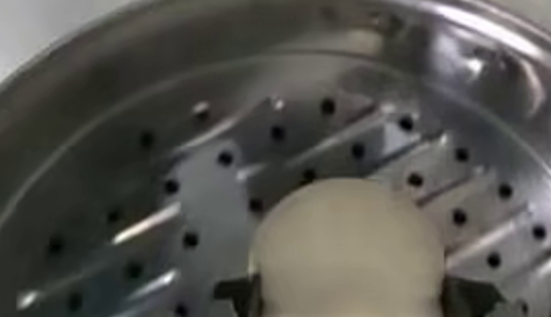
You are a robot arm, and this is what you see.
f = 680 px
<question>What distance separates the point at [303, 27] from the camera in centimetres?</question>
<answer>26.0</answer>
<question>Give me the depth of the point at [434, 23]. Report lengths in centimetres.</question>
<answer>23.6</answer>
<question>Let me know the depth of the point at [167, 19]. Report lengths in centimetres.</question>
<answer>25.3</answer>
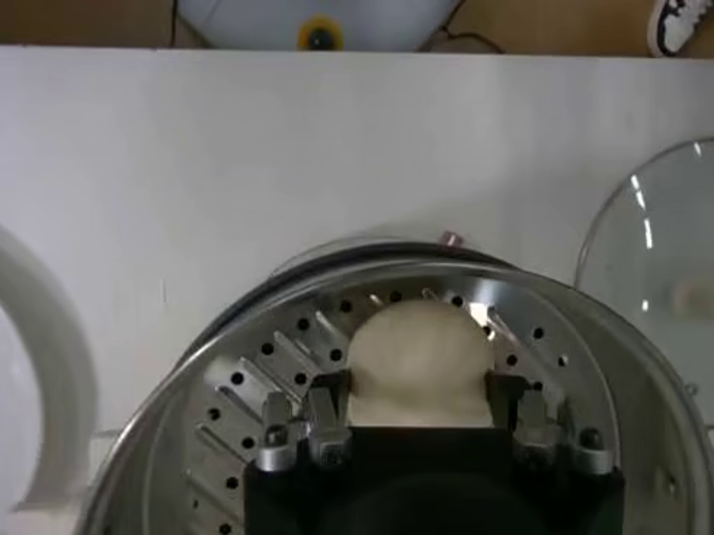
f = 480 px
<question>What distance separates the point at [364, 169] from the camera in centimetres?</question>
<answer>39.6</answer>
<question>Give me the depth of the point at [486, 170]. Report lengths in centimetres.</question>
<answer>40.7</answer>
<question>Let me know the depth of the point at [163, 147]. Report lengths in centimetres.</question>
<answer>37.9</answer>
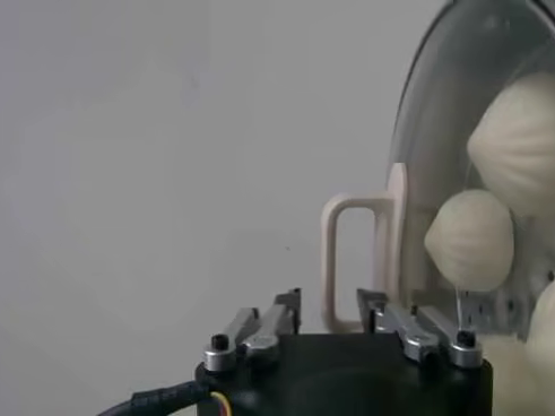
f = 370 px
<question>What distance separates the point at [38, 172] from the camera in centimetres?</question>
<answer>57.3</answer>
<question>Give me the depth of the white handle at pixel [354, 254]. Report lengths in centimetres.</question>
<answer>53.1</answer>
<question>Let me know the depth of the point at [234, 257]. Report lengths in centimetres.</question>
<answer>55.4</answer>
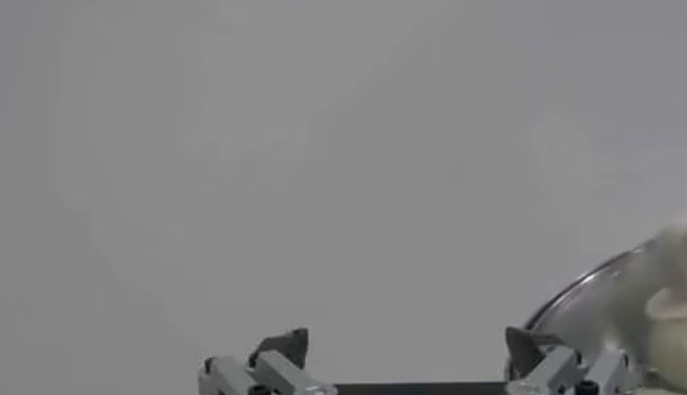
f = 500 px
<question>What distance separates the point at [215, 208] from the camera in centimetres?</question>
<answer>57.8</answer>
<question>Give me the depth of the point at [438, 74]. Report lengths in centimetres.</question>
<answer>55.5</answer>
<question>Let me know the depth of the point at [215, 18]. Report lengths in centimetres.</question>
<answer>56.8</answer>
